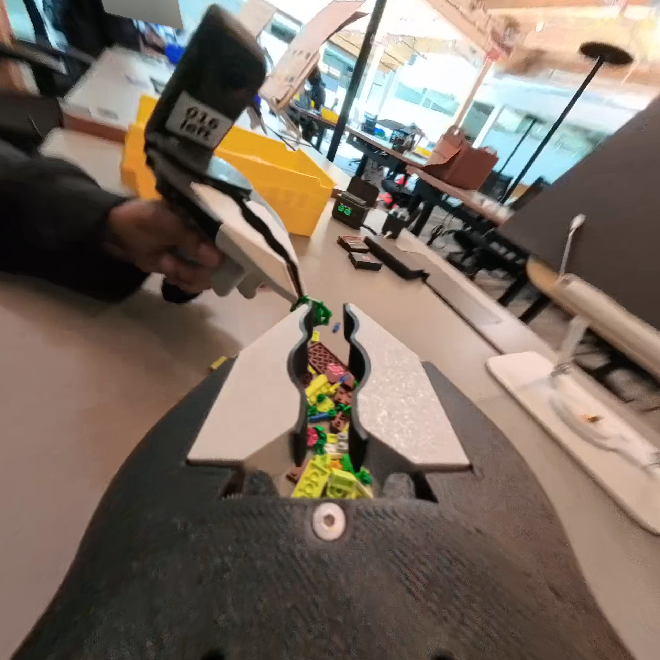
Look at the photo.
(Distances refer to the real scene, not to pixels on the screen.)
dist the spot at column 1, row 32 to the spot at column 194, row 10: 4.29 metres.
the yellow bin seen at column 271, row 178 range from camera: 0.41 metres.
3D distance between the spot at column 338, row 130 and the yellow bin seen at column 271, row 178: 1.33 metres.
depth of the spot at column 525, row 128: 4.91 metres.
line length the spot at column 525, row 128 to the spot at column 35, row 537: 7.03 metres.
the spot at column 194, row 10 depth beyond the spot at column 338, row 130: 2.35 metres.
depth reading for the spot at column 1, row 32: 1.06 metres.
